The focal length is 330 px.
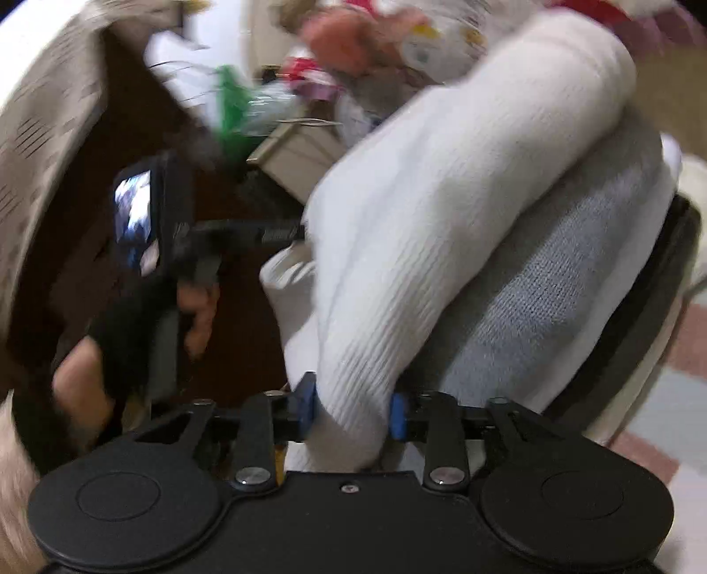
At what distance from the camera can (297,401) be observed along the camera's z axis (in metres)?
0.100

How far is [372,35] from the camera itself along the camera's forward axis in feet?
1.044

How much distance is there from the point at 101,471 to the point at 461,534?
0.230 feet

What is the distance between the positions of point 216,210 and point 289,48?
2.405 feet

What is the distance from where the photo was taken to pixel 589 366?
16.9cm

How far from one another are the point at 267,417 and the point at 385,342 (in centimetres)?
4.5

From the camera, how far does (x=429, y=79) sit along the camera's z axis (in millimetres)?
355

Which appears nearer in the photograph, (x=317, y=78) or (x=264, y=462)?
(x=264, y=462)

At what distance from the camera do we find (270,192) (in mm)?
665

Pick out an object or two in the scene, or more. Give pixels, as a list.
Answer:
- black glove [115,335]
- white ribbed garment [442,212]

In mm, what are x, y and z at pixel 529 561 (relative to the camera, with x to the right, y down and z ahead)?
(28, 40, 33)

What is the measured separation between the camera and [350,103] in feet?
1.523

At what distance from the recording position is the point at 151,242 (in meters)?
0.186

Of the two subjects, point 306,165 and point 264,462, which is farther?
point 306,165

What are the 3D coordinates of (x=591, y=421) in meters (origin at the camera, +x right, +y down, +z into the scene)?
(0.173, 0.081, 0.175)

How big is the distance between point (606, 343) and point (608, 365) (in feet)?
0.048

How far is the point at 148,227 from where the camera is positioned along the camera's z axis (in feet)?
0.601

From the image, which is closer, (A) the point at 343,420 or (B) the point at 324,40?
(A) the point at 343,420
